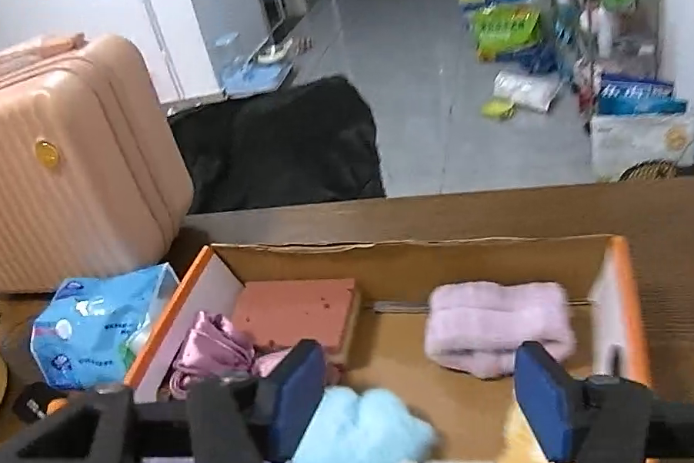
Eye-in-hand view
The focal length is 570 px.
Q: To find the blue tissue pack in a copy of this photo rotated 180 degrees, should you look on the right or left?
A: right
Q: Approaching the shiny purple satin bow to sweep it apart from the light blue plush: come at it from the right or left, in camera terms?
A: right
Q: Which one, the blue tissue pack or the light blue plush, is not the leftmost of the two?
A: the light blue plush
